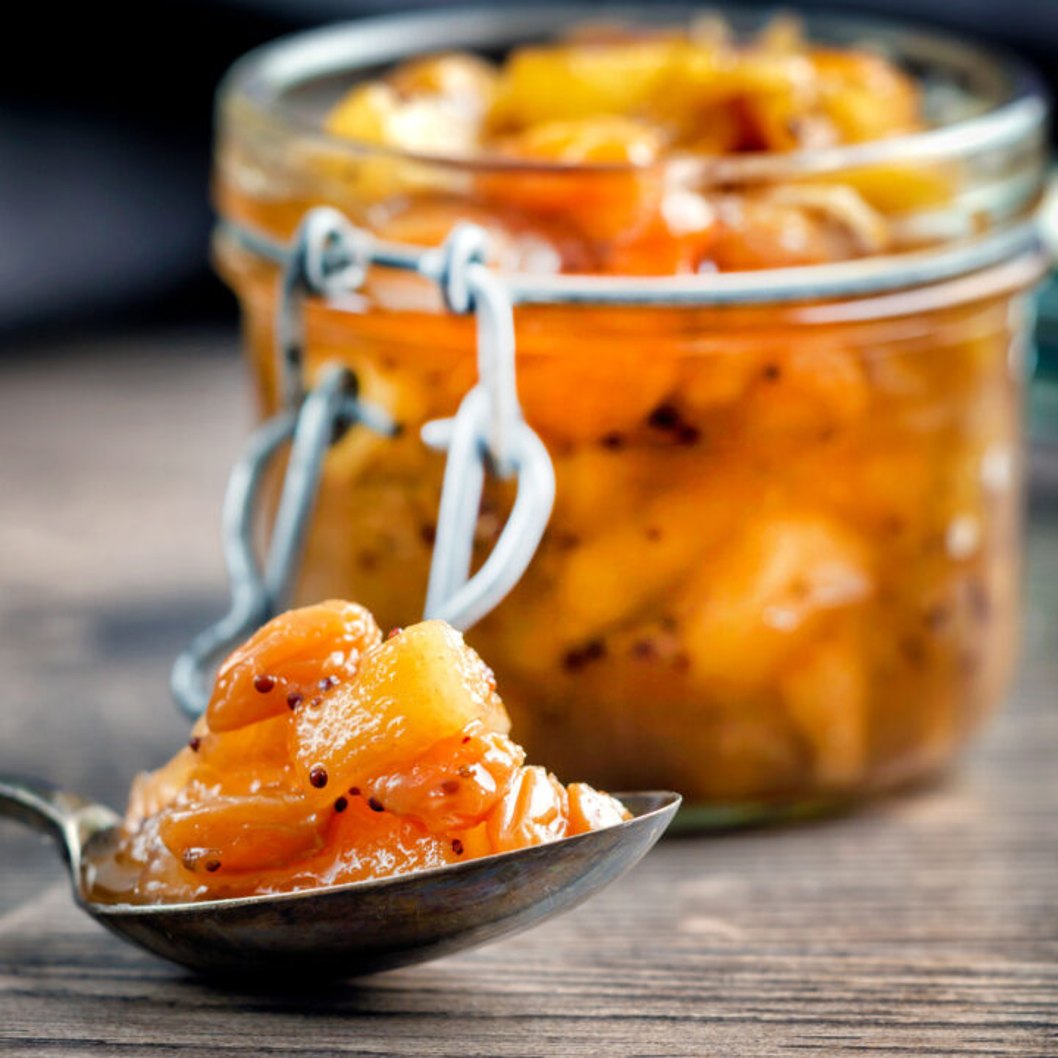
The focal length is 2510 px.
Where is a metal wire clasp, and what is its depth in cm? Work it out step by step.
Pixel: (307, 447)
Edge pixels: (202, 711), (347, 222)
Span in pixels = √((347 − 202)² + (711 − 222)²) = 510 px
Physical span ≈ 4.8 cm
Distance = focal length × physical span ÷ span in pixels = 2510 × 4.8 ÷ 510 = 23.6 cm
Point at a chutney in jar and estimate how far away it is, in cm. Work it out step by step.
Pixel: (682, 426)
Edge pixels: (423, 56), (958, 744)
Span in pixels = √((958 − 423)² + (744 − 56)²) = 872 px
Physical span ≈ 8.4 cm
Distance = focal length × physical span ÷ span in pixels = 2510 × 8.4 ÷ 872 = 24.2 cm
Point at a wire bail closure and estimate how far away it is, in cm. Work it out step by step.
Pixel: (338, 410)
Edge pixels: (197, 714), (479, 229)
Span in pixels = √((479 − 197)² + (714 − 229)²) = 561 px
Physical span ≈ 5.1 cm
Distance = focal length × physical span ÷ span in pixels = 2510 × 5.1 ÷ 561 = 22.8 cm
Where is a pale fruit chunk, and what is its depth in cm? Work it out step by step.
Pixel: (394, 709)
Edge pixels: (294, 766), (481, 660)
Span in pixels = √((481 − 294)² + (766 − 660)²) = 215 px
Physical span ≈ 1.7 cm
Distance = focal length × physical span ÷ span in pixels = 2510 × 1.7 ÷ 215 = 19.8 cm
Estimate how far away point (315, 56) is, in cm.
28.8
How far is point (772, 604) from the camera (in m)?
0.238
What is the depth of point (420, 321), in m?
0.238
